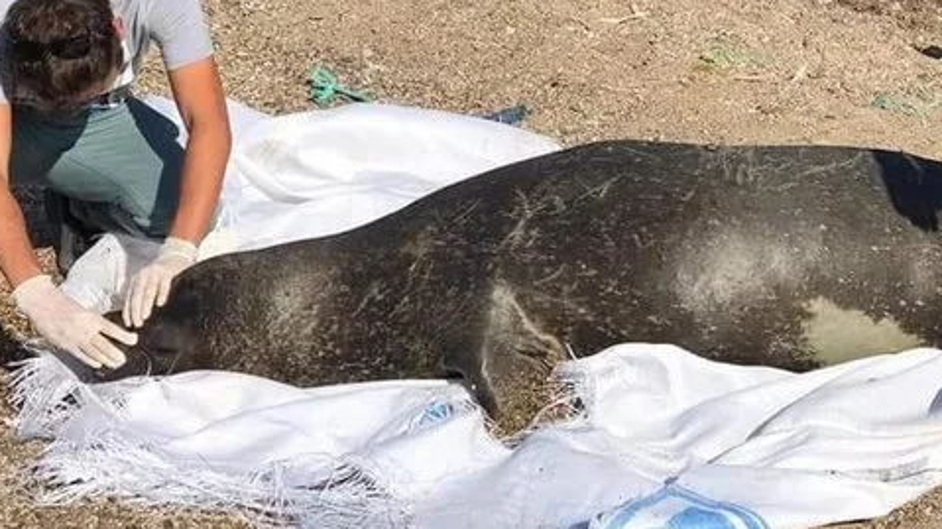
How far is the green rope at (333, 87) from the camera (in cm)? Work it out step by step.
Opposite edges: (316, 67), (367, 101)
True size ≈ 24.8 cm
Size in pixels = √((367 - 316)² + (101 - 67)²) = 61 px
Focal length ≈ 1670 px
Distance = focal length × true size / size in pixels = 1670 × 24.8 / 61 = 679.0 cm
